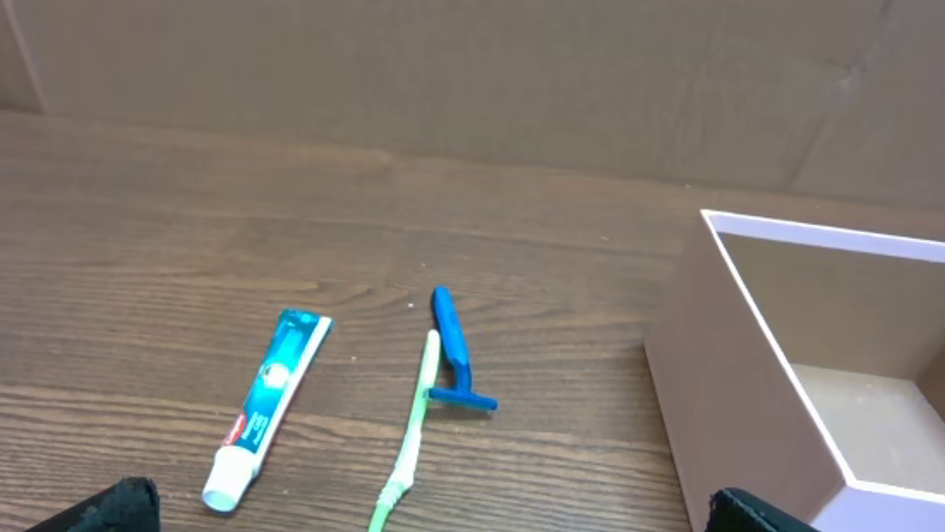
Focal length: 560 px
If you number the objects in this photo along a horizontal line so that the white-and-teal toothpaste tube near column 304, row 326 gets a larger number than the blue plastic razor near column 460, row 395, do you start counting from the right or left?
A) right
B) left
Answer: A
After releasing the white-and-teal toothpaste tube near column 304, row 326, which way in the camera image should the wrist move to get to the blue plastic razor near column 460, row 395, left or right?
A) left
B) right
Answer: B
